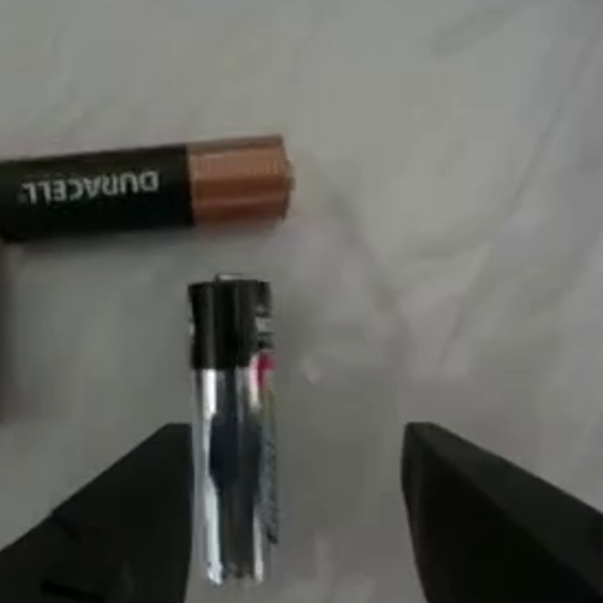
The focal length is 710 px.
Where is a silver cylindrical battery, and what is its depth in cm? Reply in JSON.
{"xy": [230, 302], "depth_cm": 10.7}
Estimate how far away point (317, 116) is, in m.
0.121
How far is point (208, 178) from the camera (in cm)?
11.0
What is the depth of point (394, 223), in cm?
12.2
